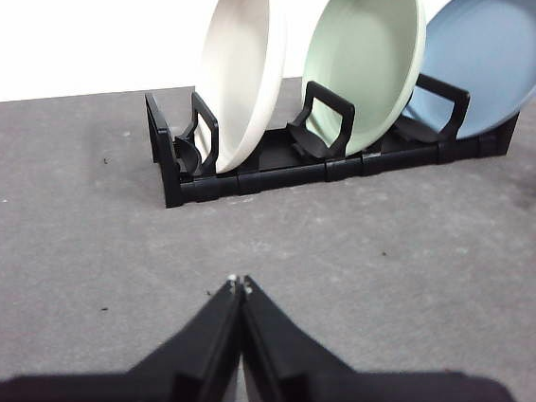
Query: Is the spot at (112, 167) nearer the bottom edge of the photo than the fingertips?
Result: No.
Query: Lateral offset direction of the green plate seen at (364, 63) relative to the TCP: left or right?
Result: I'm going with right.
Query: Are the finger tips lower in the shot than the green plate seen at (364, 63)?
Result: Yes.
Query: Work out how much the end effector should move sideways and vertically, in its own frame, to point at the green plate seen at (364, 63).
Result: Move the gripper 5.4 in to the right and 1.9 in up.
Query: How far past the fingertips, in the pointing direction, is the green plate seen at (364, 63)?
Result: Roughly 15.9 in ahead of the tips.
